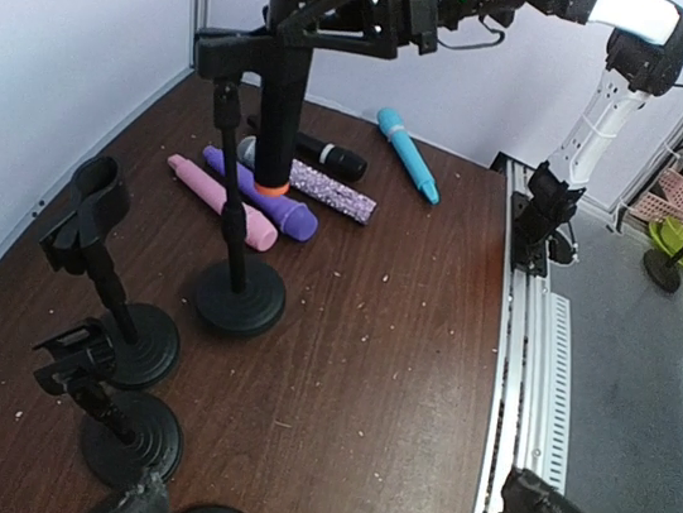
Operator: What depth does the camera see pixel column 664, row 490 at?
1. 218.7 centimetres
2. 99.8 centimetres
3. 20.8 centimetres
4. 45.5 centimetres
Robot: 4
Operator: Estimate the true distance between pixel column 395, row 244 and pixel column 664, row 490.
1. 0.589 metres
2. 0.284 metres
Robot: 1
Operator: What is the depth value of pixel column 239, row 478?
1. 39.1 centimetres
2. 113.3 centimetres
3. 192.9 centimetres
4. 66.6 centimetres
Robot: 1
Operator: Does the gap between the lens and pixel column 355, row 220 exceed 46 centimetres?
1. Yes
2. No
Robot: 1
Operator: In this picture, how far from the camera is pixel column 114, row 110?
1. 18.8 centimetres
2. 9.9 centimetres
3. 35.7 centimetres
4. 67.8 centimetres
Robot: 4
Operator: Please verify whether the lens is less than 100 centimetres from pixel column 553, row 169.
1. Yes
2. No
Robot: 1
